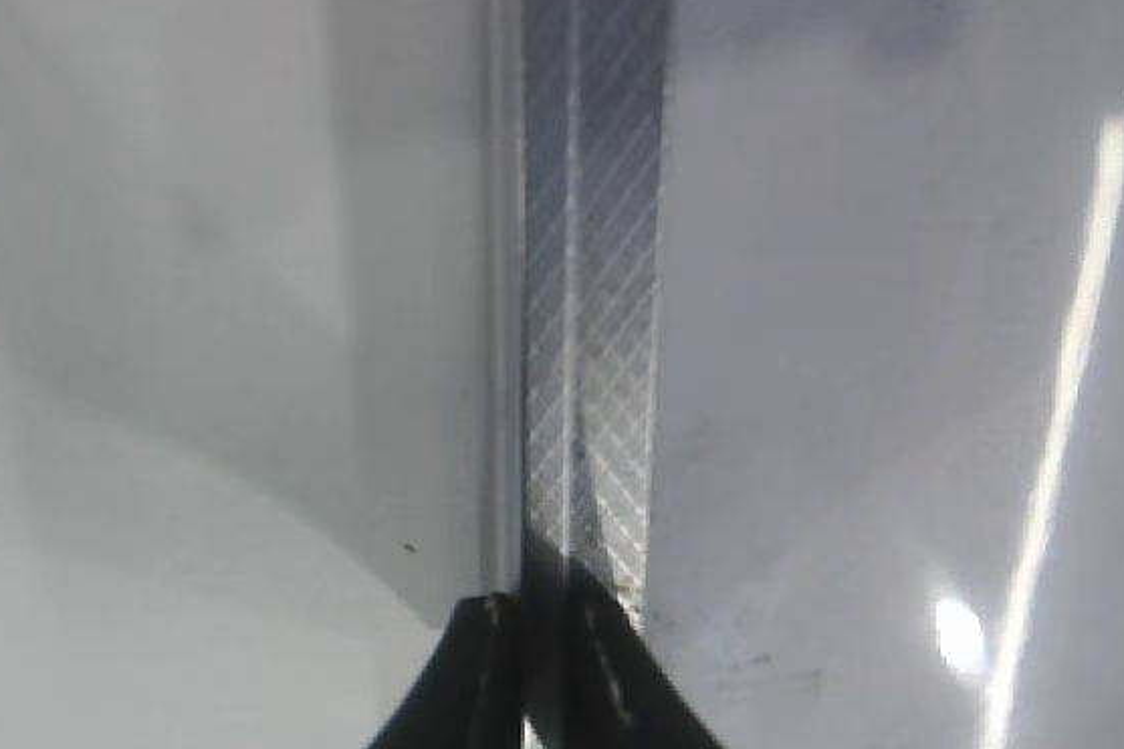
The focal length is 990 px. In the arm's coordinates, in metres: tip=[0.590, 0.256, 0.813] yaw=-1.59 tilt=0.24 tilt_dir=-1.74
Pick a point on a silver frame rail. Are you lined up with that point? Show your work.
Silver frame rail: at (592, 261)
Where the gripper would land: (513, 624)
Gap right in the image ~ 0.009 m
Gap up in the image ~ 0.050 m
Image right, in the arm's axes = (cos(yaw), sin(yaw)) = (cos(-1.59), sin(-1.59)) = (-0.019, -1.000)
Image up, in the arm's axes = (-sin(yaw), cos(yaw)) = (1.000, -0.019)
Move = gap right * image right + gap up * image up = 0.009 * (-0.019, -1.000) + 0.050 * (1.000, -0.019) = (0.050, -0.010) m
New position = tip + move = (0.590, 0.256) + (0.050, -0.010) = (0.640, 0.246) m
Distance to move = sqrt(0.050**2 + (-0.010)**2) = 0.051 m
Lined up (within 0.02 m)? 0.051 >= 0.02, so no
